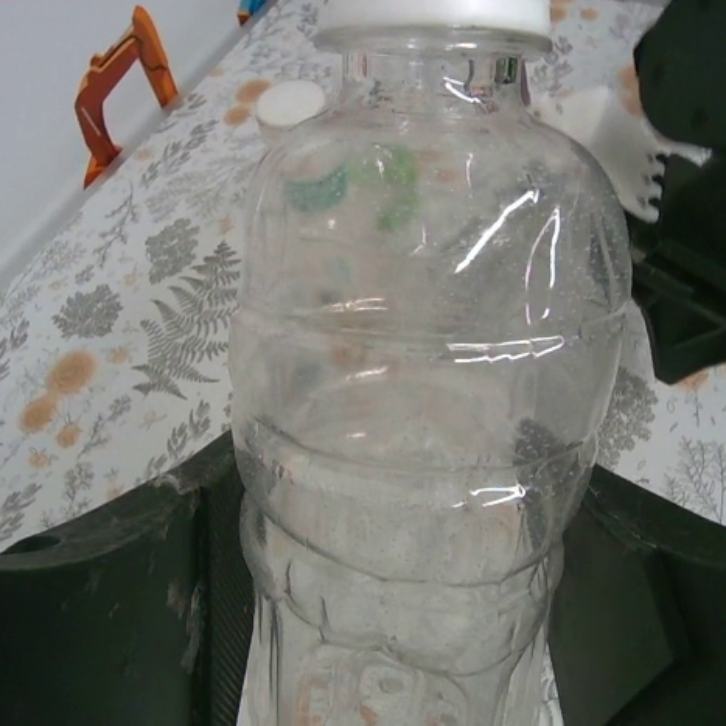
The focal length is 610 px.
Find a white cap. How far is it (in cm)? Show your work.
Position in the image: (288, 103)
Edge pixels: (256, 122), (320, 86)
Apparent size = √((320 − 256)² + (122 − 86)²) = 73 px
Real size ≈ 3.9 cm
Depth = focal length × real size / apparent size = 610 × 3.9 / 73 = 32.6 cm
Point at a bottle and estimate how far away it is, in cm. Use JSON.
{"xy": [429, 321], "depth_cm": 7.6}
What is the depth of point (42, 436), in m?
0.474
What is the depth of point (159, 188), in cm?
60.1
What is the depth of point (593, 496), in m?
0.093
